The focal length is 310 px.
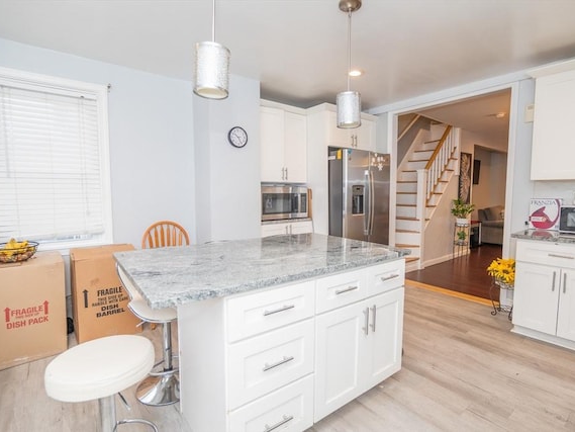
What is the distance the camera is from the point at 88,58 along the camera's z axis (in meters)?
2.86

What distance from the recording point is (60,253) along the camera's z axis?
279 cm

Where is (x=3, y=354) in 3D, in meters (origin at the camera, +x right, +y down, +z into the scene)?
(-2.04, 1.00, 2.26)

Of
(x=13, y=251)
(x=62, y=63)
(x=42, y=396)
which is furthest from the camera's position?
(x=62, y=63)

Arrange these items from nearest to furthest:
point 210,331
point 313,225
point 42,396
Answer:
point 210,331 < point 42,396 < point 313,225

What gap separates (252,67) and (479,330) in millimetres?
3272

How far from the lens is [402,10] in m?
2.03

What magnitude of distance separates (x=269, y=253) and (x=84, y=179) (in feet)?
7.22

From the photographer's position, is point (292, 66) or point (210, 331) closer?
point (210, 331)

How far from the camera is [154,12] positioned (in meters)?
2.10

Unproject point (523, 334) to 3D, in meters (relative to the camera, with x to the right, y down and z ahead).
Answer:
(2.10, 1.05, 2.65)

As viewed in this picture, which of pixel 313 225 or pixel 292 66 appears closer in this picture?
pixel 292 66

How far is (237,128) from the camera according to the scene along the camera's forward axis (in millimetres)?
3245

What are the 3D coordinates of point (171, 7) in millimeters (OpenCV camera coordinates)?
(-765, -1375, 2041)

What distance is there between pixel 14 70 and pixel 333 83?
2926mm

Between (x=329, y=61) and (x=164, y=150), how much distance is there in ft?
6.30

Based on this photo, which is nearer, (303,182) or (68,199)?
(68,199)

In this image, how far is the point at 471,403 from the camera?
1.79m

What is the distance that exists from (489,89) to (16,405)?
479 centimetres

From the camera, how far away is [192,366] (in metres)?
1.53

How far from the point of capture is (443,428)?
160 centimetres

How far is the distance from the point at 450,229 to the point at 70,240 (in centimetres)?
581

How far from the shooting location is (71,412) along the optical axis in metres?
1.79
